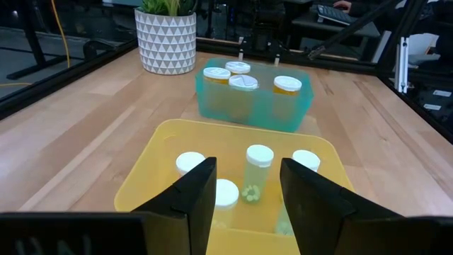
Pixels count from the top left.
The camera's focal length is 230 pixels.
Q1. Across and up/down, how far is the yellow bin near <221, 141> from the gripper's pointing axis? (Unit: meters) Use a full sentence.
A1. The alignment correction needed for the yellow bin near <221, 141> in the gripper's own frame is 0.019 m left and 0.047 m down.

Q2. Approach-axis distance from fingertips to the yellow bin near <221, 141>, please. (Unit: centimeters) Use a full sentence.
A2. The axial distance from the jaws to the yellow bin near <221, 141> is 14.8 cm.

